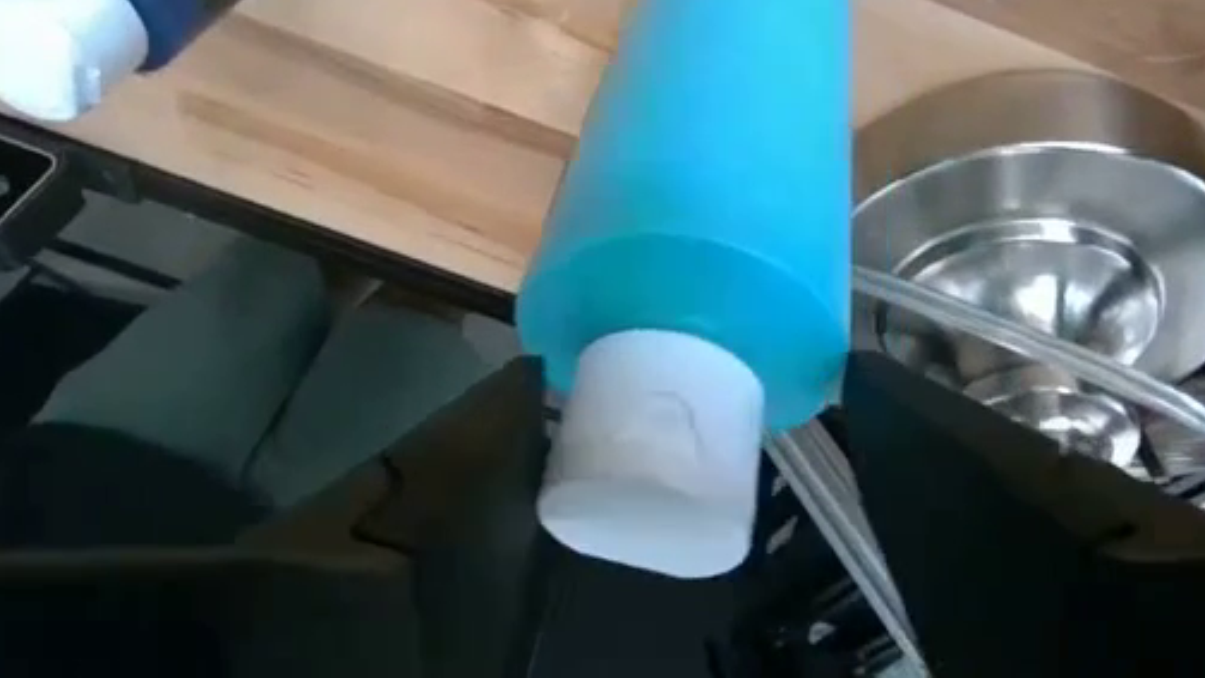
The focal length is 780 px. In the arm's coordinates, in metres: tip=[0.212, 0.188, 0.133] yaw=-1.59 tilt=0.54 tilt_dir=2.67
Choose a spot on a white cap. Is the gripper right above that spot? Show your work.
White cap: at (648, 501)
Going straight down, the gripper lands at: (709, 378)
Error right in the picture ≈ -0.002 m
Error up in the picture ≈ 0.011 m (as if seen from straight overhead; perspective puts the point's pixel below the landing spot)
Picture right, in the arm's axes = (cos(yaw), sin(yaw)) = (cos(-1.59), sin(-1.59)) = (-0.019, -1.000)
Picture up, in the arm's axes = (-sin(yaw), cos(yaw)) = (1.000, -0.019)
Move = error right × picture right + error up × picture up = -0.002 × (-0.019, -1.000) + 0.011 × (1.000, -0.019) = (0.011, 0.002) m
New position = tip + move = (0.212, 0.188) + (0.011, 0.002) = (0.223, 0.190) m
Length of the move = √(0.011² + 0.002²) = 0.011 m
Lined up (within 0.02 m)? 0.011 < 0.02, so yes
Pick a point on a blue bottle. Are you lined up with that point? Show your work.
Blue bottle: at (683, 303)
Going straight down, the gripper lands at: (709, 378)
Error right in the picture ≈ -0.004 m
Error up in the picture ≈ 0.017 m
Picture right, in the arm's axes = (cos(yaw), sin(yaw)) = (cos(-1.59), sin(-1.59)) = (-0.019, -1.000)
Picture up, in the arm's axes = (-sin(yaw), cos(yaw)) = (1.000, -0.019)
Move = error right × picture right + error up × picture up = -0.004 × (-0.019, -1.000) + 0.017 × (1.000, -0.019) = (0.017, 0.004) m
New position = tip + move = (0.212, 0.188) + (0.017, 0.004) = (0.229, 0.192) m
Length of the move = √(0.017² + 0.004²) = 0.017 m
Lined up (within 0.02 m)? 0.017 < 0.02, so yes
